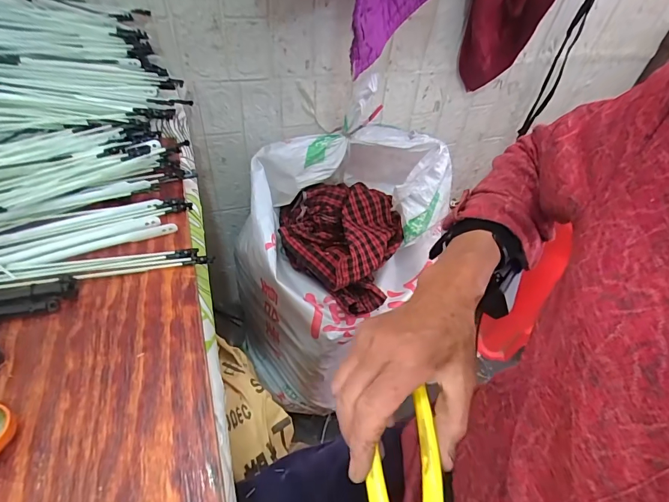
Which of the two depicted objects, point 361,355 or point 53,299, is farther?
point 53,299

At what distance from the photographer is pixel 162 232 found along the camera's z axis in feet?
1.285

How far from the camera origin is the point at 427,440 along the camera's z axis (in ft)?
0.859

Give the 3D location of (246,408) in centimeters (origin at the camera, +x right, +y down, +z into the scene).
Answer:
(-13.6, 24.4, 60.6)

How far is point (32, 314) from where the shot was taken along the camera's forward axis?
323 mm

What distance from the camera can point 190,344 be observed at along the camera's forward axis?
0.321 m

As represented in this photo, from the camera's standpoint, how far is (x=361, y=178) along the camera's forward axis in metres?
0.919

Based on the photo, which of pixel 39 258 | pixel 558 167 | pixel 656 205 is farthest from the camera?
pixel 39 258

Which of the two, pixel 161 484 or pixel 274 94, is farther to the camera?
pixel 274 94

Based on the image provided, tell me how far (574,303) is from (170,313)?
302 millimetres

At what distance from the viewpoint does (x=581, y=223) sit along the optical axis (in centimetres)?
26.6

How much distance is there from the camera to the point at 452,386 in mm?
280

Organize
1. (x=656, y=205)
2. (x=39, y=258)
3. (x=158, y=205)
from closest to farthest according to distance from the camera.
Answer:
(x=656, y=205) → (x=39, y=258) → (x=158, y=205)

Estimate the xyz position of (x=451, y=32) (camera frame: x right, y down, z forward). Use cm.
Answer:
(23.8, -44.3, 79.1)

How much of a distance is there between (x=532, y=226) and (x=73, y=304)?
414 mm

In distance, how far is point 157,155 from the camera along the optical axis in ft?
1.402

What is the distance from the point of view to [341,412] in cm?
28.1

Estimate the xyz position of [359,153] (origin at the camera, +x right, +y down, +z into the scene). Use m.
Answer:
(0.056, -0.220, 0.881)

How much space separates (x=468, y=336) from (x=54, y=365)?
0.317 metres

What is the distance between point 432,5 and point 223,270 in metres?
0.777

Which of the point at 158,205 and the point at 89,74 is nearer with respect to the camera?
the point at 158,205

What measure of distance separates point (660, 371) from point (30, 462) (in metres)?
0.360

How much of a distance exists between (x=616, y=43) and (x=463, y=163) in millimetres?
432
